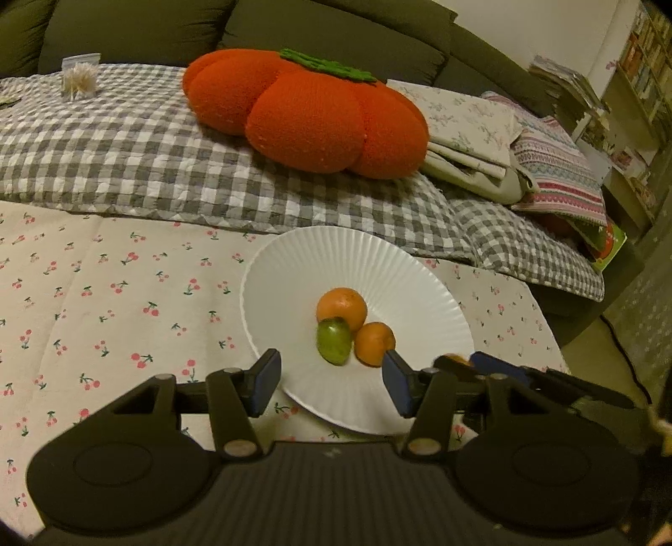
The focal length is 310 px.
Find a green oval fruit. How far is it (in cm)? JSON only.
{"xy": [334, 338], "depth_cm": 23.5}
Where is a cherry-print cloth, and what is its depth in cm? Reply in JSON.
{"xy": [106, 304], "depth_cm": 21.2}
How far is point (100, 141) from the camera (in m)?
0.254
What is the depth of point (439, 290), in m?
0.317
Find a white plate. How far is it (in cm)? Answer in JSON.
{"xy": [304, 262], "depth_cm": 29.0}
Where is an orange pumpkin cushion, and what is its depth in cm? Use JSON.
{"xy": [311, 120], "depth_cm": 28.6}
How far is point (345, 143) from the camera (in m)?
0.309
